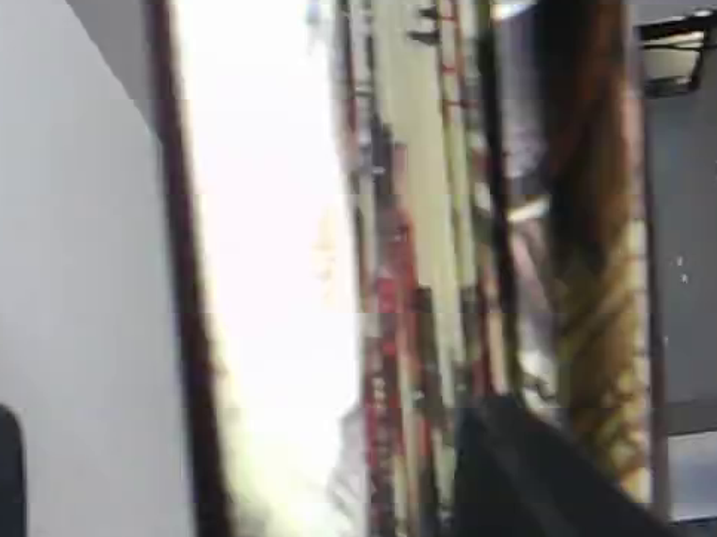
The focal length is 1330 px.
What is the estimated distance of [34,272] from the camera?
1.336 ft

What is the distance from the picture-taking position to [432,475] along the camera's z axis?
132 mm

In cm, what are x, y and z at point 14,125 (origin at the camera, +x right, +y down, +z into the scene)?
(-10.7, -4.4, 40.7)

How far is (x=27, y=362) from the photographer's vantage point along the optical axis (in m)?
0.39

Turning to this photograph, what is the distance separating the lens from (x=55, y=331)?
421 millimetres

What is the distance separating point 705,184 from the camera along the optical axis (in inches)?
152.41

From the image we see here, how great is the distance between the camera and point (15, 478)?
4.24 inches

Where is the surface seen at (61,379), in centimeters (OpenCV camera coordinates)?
(-9.4, 3.5, 42.1)

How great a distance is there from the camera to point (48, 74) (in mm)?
456

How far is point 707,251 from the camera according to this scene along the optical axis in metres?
3.88

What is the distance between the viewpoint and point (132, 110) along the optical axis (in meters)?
0.58

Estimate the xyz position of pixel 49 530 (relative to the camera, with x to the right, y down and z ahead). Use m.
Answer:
(-0.089, 0.075, 0.385)
